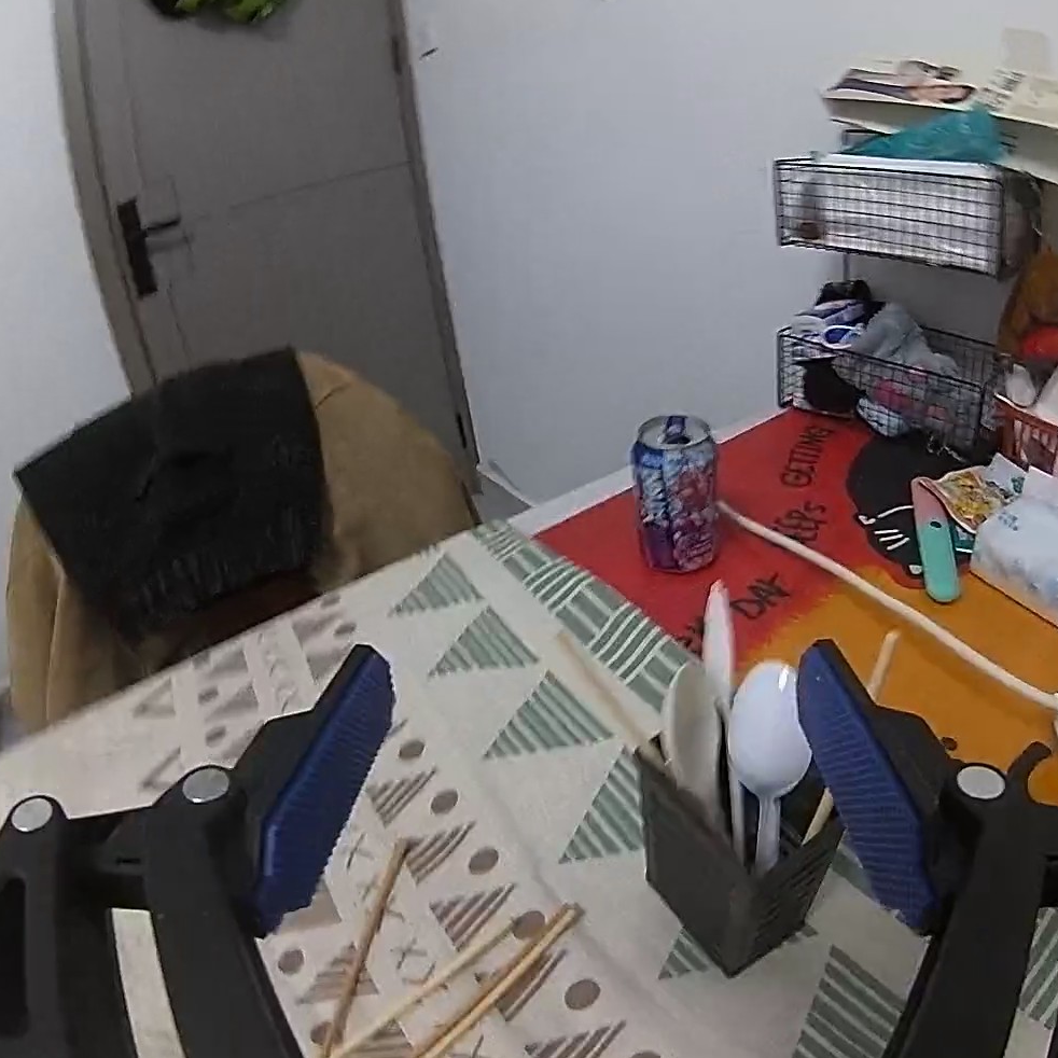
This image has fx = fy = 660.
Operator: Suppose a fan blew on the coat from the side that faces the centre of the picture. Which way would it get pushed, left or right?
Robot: left
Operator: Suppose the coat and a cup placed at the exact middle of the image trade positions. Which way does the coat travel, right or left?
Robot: right
